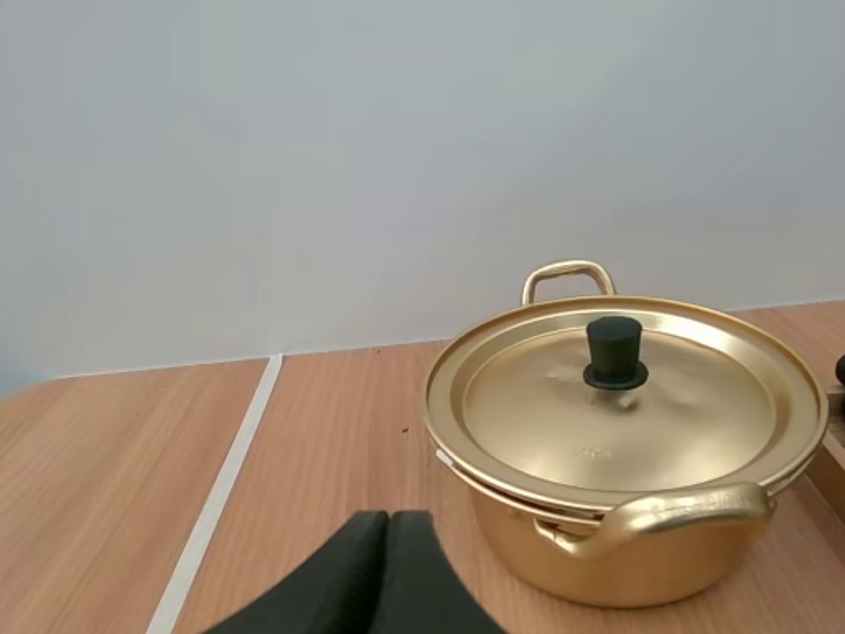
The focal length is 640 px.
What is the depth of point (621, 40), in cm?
39.2
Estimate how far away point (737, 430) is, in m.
0.251
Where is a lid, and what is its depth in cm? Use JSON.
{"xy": [618, 415], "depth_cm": 26.0}
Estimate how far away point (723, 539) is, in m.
0.238
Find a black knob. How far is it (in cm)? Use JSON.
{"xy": [616, 351], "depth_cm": 26.8}
